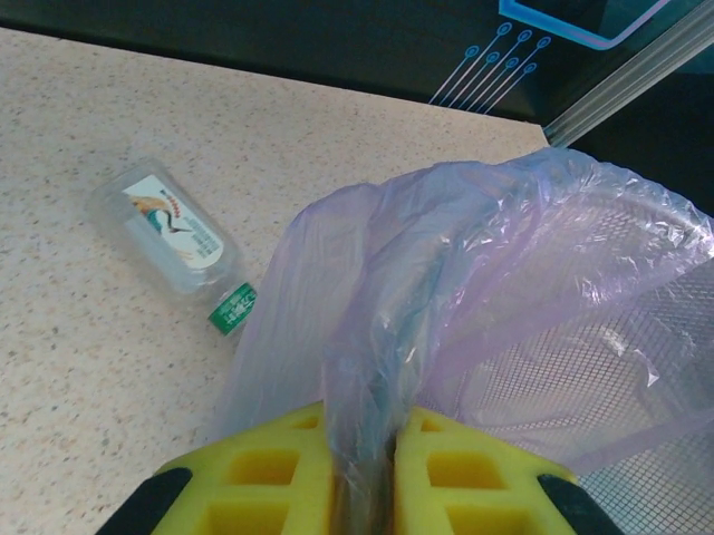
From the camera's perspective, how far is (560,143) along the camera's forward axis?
736 millimetres

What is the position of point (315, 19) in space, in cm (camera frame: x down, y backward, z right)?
(-25.1, -43.7, -4.2)

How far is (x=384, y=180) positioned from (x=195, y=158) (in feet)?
0.680

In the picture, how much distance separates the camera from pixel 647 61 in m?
0.606

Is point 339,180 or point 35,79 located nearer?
point 35,79

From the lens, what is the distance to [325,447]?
71 millimetres

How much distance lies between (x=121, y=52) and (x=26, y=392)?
12.20 inches

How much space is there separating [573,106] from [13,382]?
78.3 centimetres

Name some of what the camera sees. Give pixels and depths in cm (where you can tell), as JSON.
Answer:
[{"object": "liner", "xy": [363, 447]}, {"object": "green cap", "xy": [233, 310], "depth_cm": 31.6}]

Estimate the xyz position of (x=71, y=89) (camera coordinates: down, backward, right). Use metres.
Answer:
(-0.152, -0.368, -0.245)

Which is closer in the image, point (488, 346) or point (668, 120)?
point (488, 346)

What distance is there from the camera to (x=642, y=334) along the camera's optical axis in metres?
0.214

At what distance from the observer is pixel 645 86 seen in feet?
2.052

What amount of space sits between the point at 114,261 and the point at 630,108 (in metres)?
0.723

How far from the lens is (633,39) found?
22.95 inches

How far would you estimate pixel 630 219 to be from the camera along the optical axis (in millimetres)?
180

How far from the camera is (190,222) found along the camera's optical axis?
308 mm

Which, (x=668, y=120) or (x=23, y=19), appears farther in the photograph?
(x=668, y=120)
